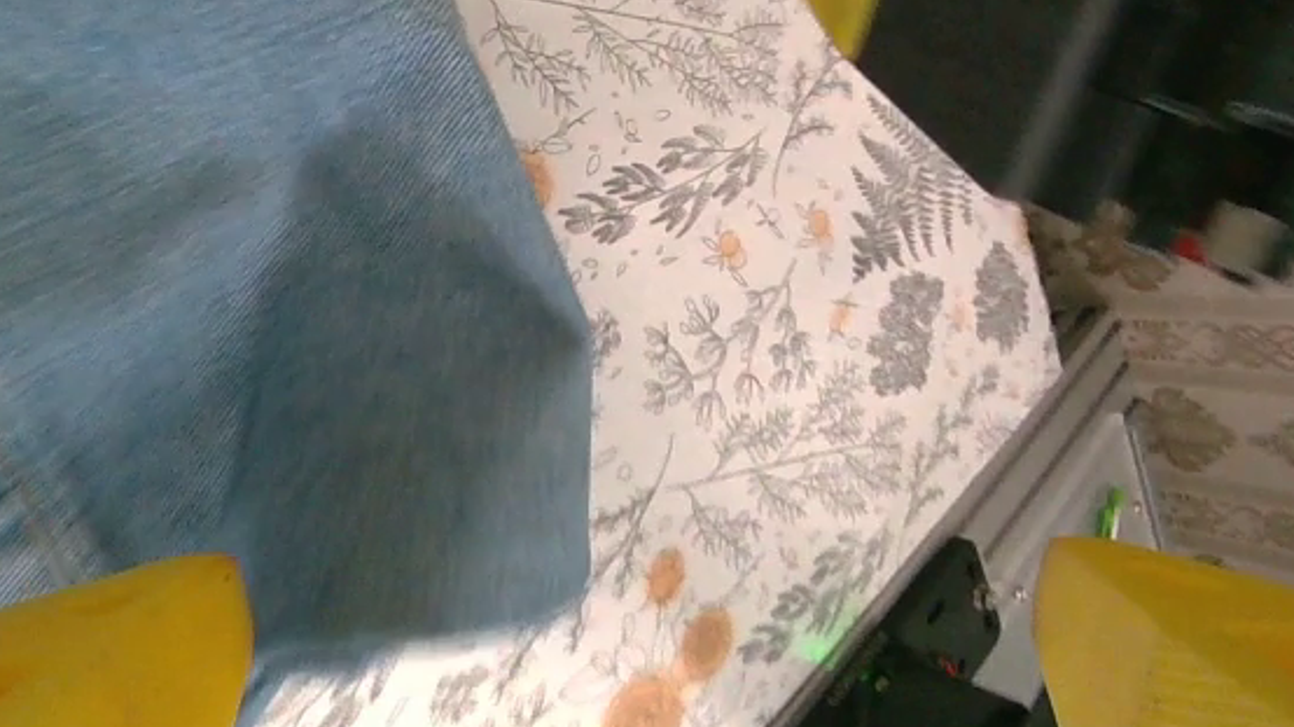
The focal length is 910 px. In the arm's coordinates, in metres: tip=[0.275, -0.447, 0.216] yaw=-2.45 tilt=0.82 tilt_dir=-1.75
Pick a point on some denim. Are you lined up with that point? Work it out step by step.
Denim: pixel (218, 281)
Where the gripper would land, going straight down: (325, 473)
Offset right in the image ≈ -0.011 m
Offset up in the image ≈ 0.035 m
Image right, in the arm's axes = (cos(yaw), sin(yaw)) = (cos(-2.45), sin(-2.45)) = (-0.770, -0.638)
Image up, in the arm's axes = (-sin(yaw), cos(yaw)) = (0.638, -0.770)
Move = offset right · image right + offset up · image up = -0.011 · (-0.770, -0.638) + 0.035 · (0.638, -0.770) = (0.031, -0.020) m
Goal = tip + move = (0.275, -0.447) + (0.031, -0.020) = (0.306, -0.467) m
Distance to move = √(0.031² + (-0.020)²) = 0.037 m
Lined up (within 0.02 m)? 0.037 ≥ 0.02, so no
